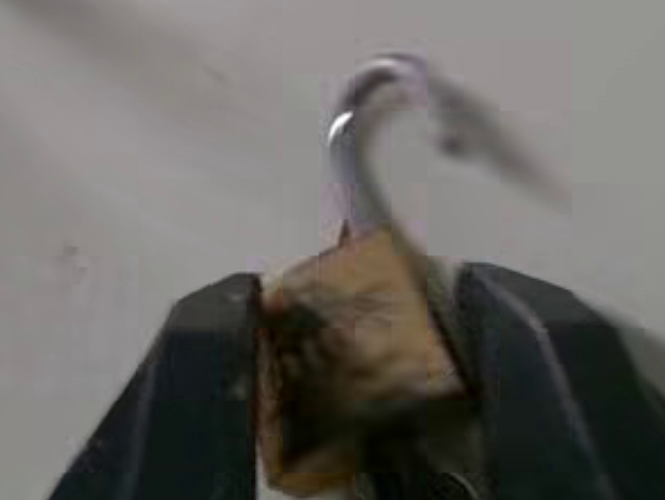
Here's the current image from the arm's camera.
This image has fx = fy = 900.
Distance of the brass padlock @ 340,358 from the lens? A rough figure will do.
10 cm

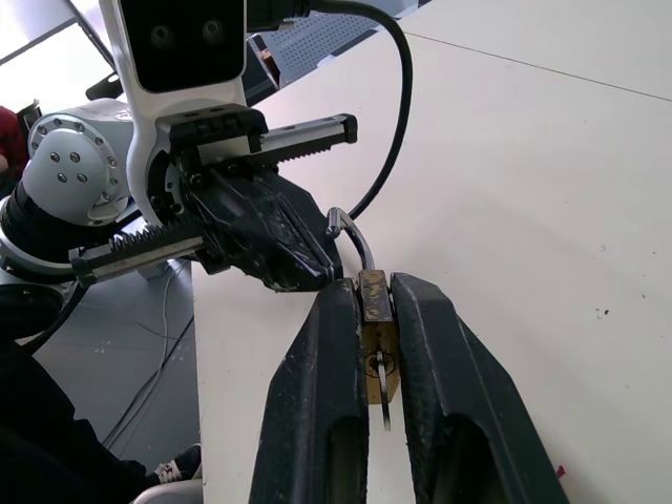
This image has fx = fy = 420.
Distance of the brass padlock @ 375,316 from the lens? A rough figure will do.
8 cm

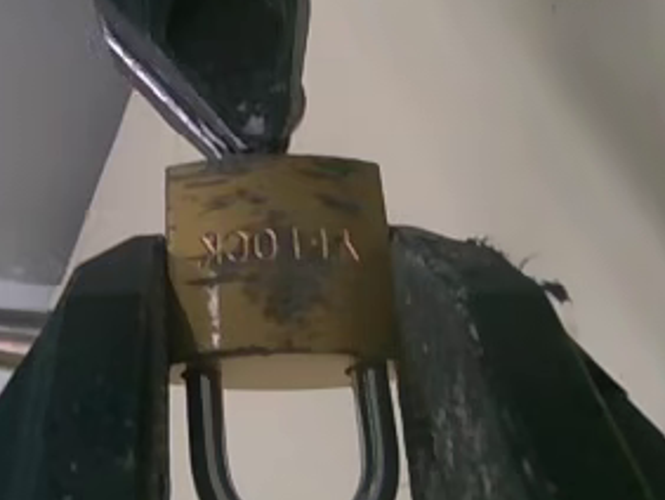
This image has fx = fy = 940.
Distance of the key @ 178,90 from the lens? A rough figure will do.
11 cm

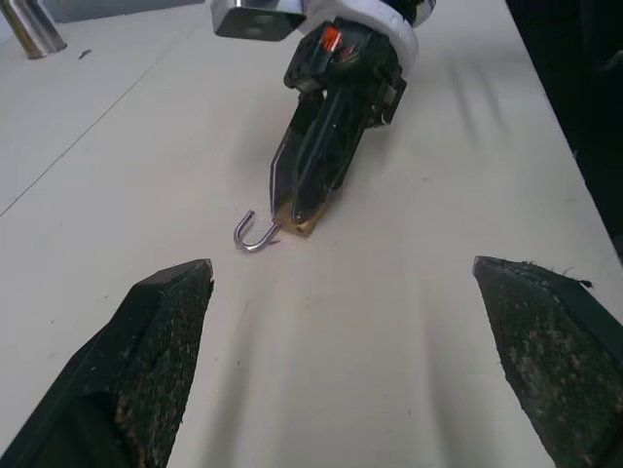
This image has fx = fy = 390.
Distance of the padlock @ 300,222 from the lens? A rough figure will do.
20 cm

